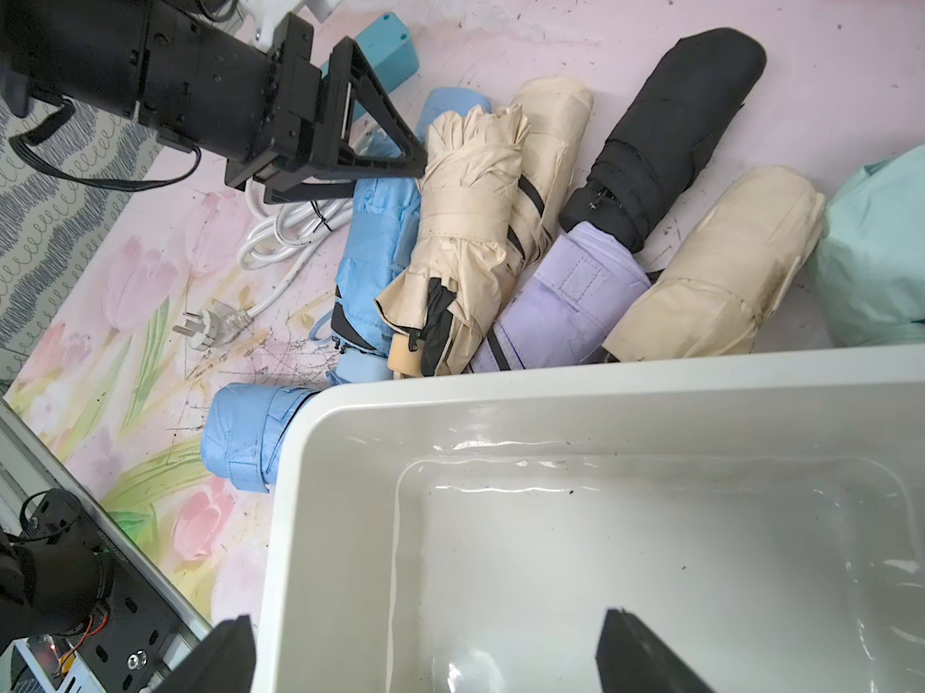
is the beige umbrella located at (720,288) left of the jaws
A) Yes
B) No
B
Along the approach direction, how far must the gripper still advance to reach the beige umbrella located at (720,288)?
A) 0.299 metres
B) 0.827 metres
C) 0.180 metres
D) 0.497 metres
C
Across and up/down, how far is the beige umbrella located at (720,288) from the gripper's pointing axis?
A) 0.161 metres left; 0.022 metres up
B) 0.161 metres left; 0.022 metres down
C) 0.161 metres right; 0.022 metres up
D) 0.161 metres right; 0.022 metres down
C
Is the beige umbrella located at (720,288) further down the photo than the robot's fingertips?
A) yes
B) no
B
